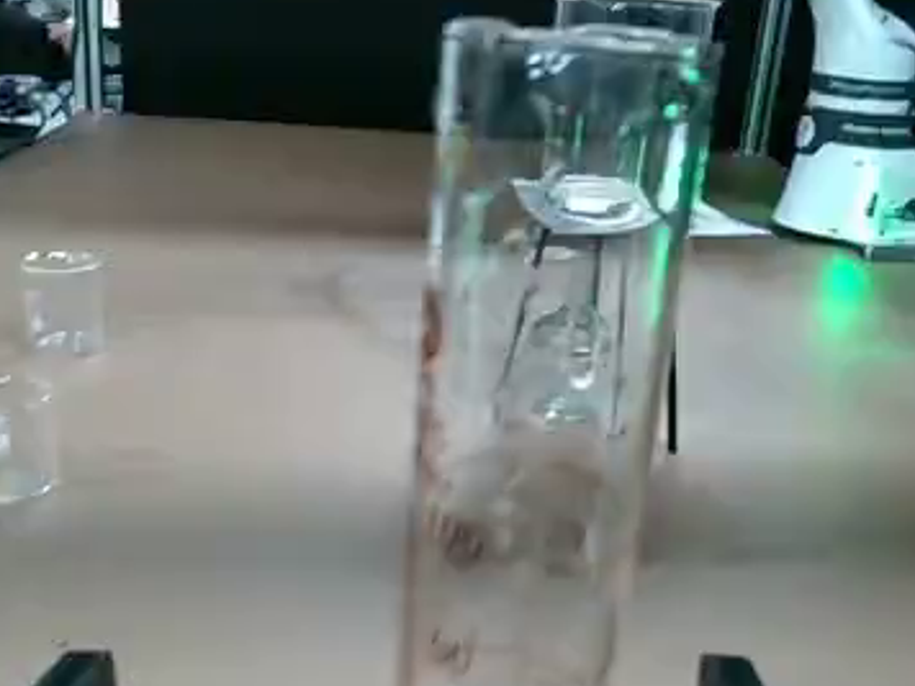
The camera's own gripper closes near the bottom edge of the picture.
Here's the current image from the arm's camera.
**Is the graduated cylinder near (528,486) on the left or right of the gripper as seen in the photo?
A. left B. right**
B. right

